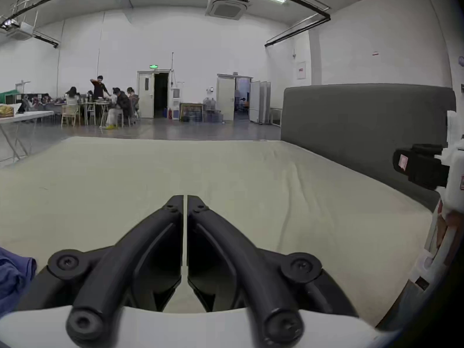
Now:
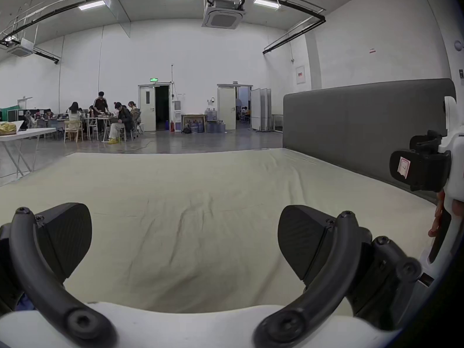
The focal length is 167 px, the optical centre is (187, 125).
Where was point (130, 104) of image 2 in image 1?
[128, 90]
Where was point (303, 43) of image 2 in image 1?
[306, 39]
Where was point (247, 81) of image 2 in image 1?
[247, 72]
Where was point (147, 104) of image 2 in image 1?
[146, 90]
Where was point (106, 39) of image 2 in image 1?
[107, 24]
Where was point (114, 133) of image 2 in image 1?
[112, 119]
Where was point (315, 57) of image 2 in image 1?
[317, 53]
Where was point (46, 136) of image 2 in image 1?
[43, 119]
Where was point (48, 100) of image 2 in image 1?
[46, 85]
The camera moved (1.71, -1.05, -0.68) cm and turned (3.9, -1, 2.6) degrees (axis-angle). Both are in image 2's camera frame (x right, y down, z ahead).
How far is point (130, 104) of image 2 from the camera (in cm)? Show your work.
Same point in image 1: (128, 90)
Lens distortion: small
With the camera's turn undone = (128, 90) rotated by (-3.9, 1, -2.6) degrees = (131, 104)
Disparity in x = 131 - 130 = 1 px, too small to triangulate
Estimated depth ≈ 593.6 cm
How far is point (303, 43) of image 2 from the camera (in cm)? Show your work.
Same point in image 1: (306, 39)
Lens distortion: too large to triangulate
Estimated depth ≈ 623.2 cm
